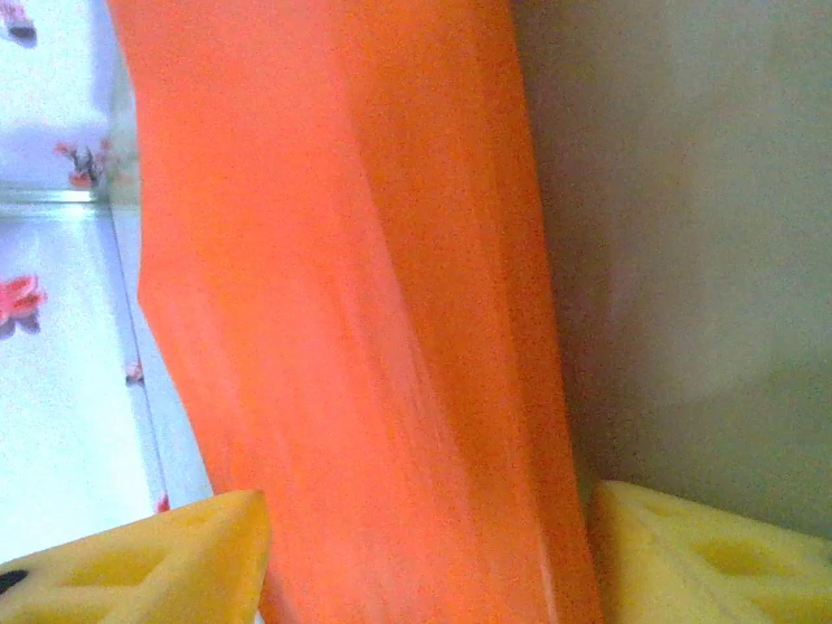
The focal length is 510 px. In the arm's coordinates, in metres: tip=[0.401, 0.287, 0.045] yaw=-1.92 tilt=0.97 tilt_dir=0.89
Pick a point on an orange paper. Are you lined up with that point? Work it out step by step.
Orange paper: at (364, 325)
Going straight down, the gripper lands at: (512, 476)
Error right in the picture ~ -0.058 m
Error up in the picture ~ 0.025 m
Picture right, in the arm's axes = (cos(yaw), sin(yaw)) = (cos(-1.92), sin(-1.92)) = (-0.342, -0.940)
Picture up, in the arm's axes = (-sin(yaw), cos(yaw)) = (0.940, -0.342)
Move = error right * picture right + error up * picture up = -0.058 * (-0.342, -0.940) + 0.025 * (0.940, -0.342) = (0.043, 0.046) m
Target = tip + move = (0.401, 0.287) + (0.043, 0.046) = (0.444, 0.333) m
Length of the move = sqrt(0.043**2 + 0.046**2) = 0.063 m
Lined up (within 0.02 m)? 0.063 >= 0.02, so no
